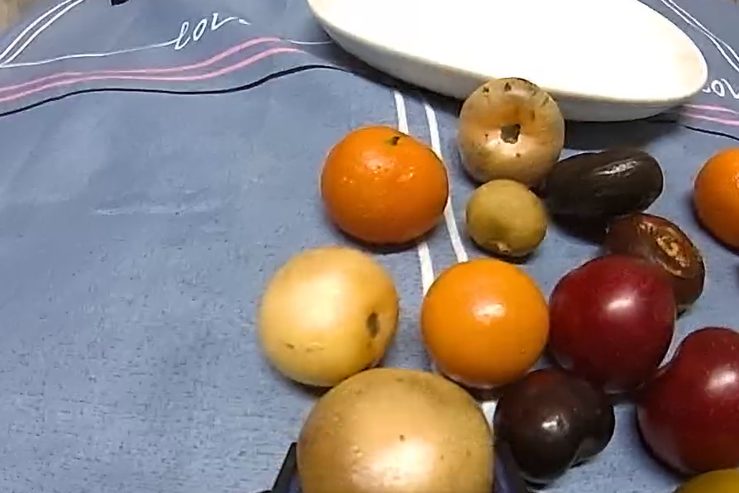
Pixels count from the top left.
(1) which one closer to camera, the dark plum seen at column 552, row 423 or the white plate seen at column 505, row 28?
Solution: the dark plum
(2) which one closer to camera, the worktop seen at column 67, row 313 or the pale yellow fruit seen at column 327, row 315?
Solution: the pale yellow fruit
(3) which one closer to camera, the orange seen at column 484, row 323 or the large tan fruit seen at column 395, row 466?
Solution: the large tan fruit
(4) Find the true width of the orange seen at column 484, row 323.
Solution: approx. 1.4 in
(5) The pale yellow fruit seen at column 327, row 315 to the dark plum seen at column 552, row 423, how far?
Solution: approx. 2.4 in
